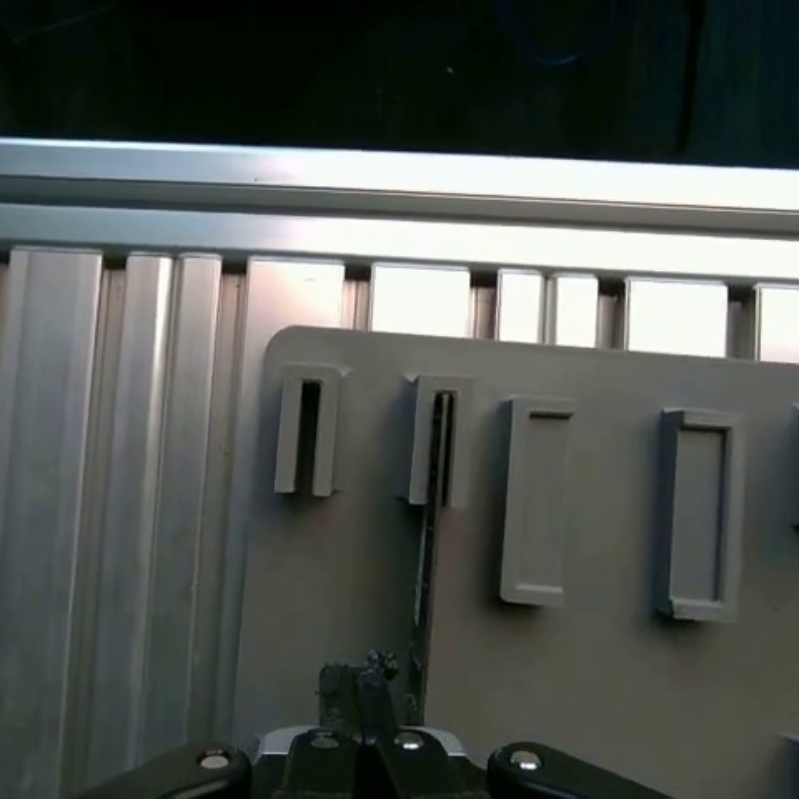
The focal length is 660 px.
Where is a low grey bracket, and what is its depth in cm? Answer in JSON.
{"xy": [701, 448], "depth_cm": 18.4}
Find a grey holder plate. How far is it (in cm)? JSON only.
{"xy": [638, 581], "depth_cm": 19.2}
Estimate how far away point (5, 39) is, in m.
1.069
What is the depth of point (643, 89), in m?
1.011
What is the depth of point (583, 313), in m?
0.202
